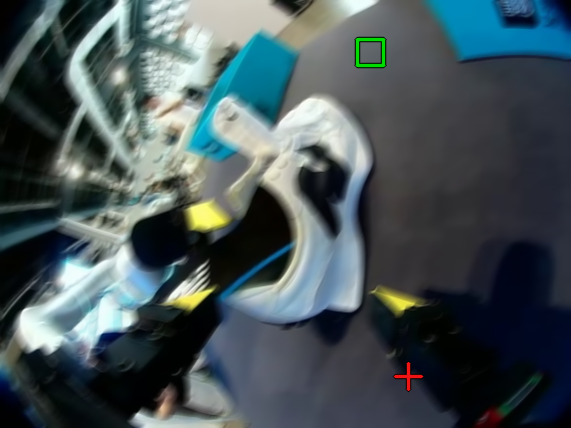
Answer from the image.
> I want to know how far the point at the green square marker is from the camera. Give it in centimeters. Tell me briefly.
26.3cm or so.
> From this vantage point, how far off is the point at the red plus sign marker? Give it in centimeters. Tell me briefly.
Looks like 12.3cm.
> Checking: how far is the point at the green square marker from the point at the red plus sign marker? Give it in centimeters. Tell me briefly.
Straight line: 45.2cm.
